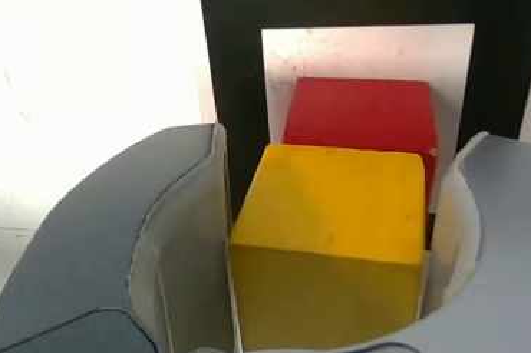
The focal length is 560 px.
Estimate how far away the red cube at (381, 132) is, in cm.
15.4
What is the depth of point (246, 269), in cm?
12.0
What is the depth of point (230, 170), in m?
0.209
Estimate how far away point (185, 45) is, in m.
0.182
